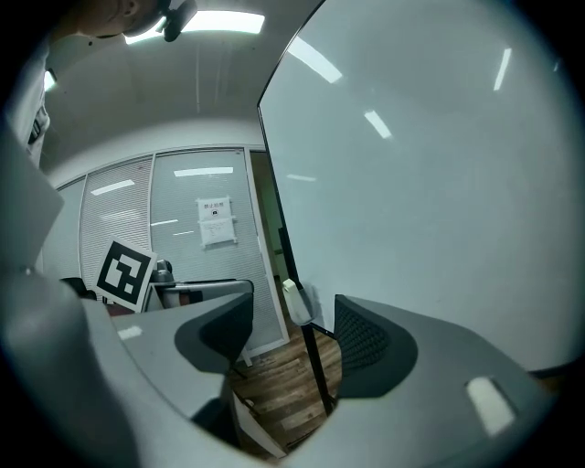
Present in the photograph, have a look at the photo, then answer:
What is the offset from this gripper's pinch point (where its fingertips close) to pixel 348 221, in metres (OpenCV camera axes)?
(0.105, -0.072, 0.127)

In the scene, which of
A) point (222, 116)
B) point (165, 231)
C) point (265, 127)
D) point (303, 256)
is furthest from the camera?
point (222, 116)

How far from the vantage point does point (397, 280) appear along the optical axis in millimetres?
170

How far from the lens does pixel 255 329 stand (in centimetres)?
122.4

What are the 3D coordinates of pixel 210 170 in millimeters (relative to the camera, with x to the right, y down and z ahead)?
(-876, -659, 1280)

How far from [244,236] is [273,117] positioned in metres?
1.129

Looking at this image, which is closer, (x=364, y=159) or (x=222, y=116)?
(x=364, y=159)

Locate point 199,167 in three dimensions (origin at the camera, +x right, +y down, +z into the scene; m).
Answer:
(-0.989, -0.686, 1.231)

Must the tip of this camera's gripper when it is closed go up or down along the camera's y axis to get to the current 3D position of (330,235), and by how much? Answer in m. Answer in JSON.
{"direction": "up", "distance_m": 0.047}

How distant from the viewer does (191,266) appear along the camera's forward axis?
1.084 m

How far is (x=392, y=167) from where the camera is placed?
0.153 m

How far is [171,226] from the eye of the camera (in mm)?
1053

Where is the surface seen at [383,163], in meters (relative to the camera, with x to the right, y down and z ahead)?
(0.127, -0.097, 0.163)

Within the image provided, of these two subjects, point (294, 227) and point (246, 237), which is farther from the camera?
point (246, 237)

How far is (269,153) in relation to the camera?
44.0cm

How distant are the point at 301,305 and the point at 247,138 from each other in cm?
188.0

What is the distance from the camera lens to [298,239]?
0.376 metres

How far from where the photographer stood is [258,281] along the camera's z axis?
132.5cm

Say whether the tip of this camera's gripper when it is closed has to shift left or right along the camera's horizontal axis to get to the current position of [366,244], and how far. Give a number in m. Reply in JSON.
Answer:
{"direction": "right", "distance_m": 0.127}

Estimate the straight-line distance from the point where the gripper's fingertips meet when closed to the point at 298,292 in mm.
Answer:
229

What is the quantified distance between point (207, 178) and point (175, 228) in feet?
1.935

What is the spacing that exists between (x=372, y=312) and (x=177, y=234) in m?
1.503

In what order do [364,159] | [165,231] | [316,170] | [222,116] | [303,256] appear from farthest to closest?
[222,116]
[165,231]
[303,256]
[316,170]
[364,159]

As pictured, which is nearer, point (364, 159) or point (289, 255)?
point (364, 159)

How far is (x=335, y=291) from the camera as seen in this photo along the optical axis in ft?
0.926

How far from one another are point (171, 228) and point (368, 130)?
1538 millimetres

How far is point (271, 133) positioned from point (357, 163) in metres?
0.350
